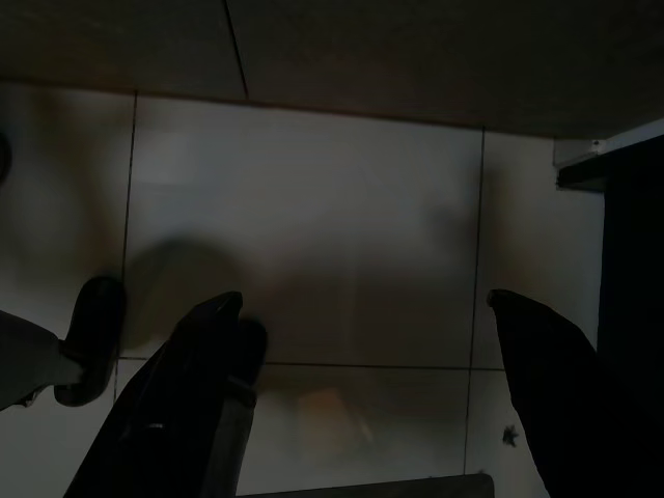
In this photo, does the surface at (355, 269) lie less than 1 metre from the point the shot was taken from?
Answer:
Yes
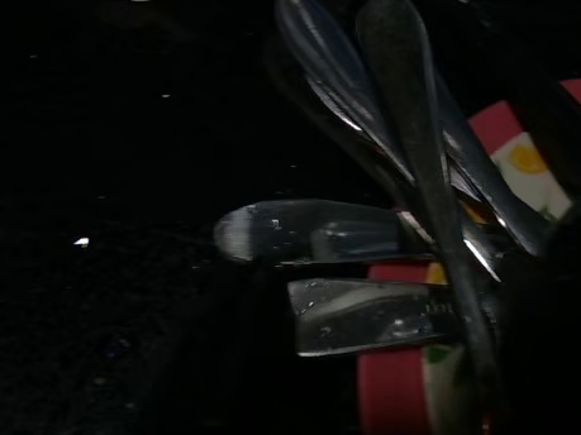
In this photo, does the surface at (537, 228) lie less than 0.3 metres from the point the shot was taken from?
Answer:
Yes
